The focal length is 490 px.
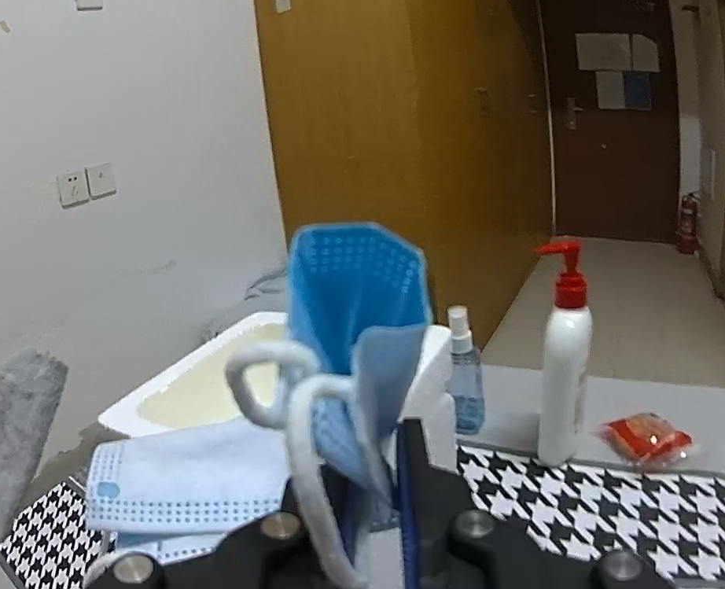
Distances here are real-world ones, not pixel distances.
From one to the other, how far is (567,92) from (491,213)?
1966mm

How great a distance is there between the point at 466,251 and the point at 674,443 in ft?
5.042

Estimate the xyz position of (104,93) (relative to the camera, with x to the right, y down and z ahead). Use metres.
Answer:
(-0.699, -0.546, 1.093)

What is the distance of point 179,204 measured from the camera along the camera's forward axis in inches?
53.93

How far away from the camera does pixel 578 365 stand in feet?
1.184

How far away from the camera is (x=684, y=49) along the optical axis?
265.7 cm

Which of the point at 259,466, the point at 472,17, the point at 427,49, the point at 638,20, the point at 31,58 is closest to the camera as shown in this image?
the point at 259,466

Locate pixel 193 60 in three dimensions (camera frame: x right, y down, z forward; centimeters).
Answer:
(-53.6, -73.7, 132.7)

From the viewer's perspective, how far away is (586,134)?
3.339 m

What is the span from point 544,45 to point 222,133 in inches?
115.38

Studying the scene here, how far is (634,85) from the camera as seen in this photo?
9.786 feet

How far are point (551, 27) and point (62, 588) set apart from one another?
407.2 centimetres

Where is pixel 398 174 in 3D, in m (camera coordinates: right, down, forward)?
(0.113, -0.381, 1.505)

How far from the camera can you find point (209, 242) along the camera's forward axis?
1491mm

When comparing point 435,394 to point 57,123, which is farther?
point 57,123

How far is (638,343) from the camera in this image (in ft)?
6.572

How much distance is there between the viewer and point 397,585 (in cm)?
26.3

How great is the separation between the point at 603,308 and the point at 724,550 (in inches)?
93.96

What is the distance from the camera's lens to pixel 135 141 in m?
1.205

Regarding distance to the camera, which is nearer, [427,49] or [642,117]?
[427,49]

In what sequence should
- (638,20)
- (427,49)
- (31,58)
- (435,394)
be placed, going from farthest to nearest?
(638,20), (427,49), (31,58), (435,394)

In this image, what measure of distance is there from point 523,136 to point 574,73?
1158mm

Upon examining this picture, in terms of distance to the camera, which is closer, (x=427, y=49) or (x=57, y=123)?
(x=57, y=123)
